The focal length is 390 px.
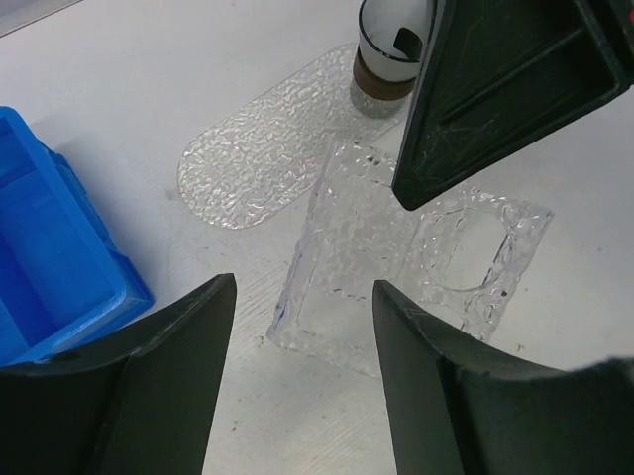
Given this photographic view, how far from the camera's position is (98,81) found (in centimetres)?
42.0

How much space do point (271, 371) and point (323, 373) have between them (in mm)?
49

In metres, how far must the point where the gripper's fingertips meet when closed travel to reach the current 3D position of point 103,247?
0.220

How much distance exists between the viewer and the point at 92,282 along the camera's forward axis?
1.218ft

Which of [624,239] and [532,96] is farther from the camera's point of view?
[624,239]

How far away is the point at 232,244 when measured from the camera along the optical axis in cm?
39.4

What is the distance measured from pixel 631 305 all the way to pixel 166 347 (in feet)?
1.649

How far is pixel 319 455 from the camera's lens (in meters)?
0.358

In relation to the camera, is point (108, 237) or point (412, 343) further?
point (108, 237)

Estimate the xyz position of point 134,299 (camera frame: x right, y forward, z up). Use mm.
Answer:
(-151, 323, -48)

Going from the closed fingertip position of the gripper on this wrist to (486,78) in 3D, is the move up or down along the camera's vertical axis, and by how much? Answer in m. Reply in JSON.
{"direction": "up", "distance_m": 0.074}

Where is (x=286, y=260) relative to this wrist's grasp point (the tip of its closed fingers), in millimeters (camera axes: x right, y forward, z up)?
(-23, 245, -2)

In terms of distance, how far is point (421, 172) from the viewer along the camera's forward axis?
150 mm

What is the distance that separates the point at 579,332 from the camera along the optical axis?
405 mm

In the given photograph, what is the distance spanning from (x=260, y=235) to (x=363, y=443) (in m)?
0.224

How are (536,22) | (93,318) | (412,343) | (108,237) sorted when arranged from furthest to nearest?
(108,237), (93,318), (536,22), (412,343)

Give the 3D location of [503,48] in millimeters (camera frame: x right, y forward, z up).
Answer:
(64, 130, 65)

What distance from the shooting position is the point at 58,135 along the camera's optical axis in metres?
0.402

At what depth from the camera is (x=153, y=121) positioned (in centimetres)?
41.5

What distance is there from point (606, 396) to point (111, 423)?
0.068 m

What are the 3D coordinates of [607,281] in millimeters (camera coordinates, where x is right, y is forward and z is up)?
(320, 421, -43)

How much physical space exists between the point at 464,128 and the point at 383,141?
0.986 feet

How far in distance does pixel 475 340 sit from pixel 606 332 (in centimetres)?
42.6

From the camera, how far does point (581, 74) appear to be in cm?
12.5

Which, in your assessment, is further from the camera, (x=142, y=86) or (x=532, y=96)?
(x=142, y=86)

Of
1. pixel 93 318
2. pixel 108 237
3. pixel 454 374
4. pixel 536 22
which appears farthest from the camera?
pixel 108 237

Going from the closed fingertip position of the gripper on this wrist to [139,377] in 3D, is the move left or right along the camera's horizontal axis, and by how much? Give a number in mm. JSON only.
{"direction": "left", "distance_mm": 28}
